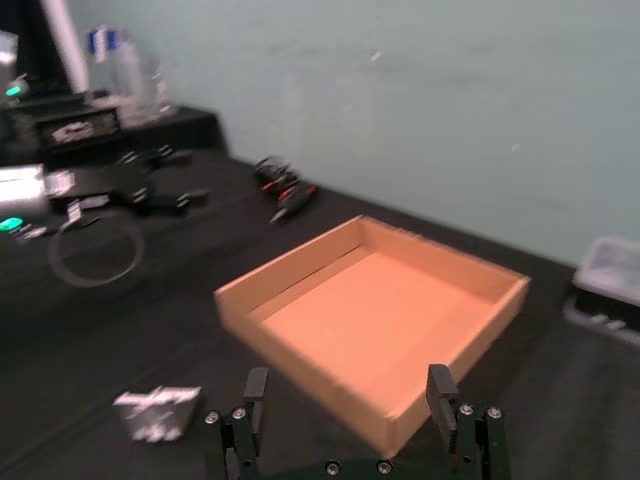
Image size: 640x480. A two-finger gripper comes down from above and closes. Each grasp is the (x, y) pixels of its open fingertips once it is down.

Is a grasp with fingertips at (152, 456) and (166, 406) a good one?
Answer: Yes

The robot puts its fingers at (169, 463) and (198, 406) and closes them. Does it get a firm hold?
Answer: No

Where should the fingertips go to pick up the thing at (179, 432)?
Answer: [[133, 449], [185, 387]]

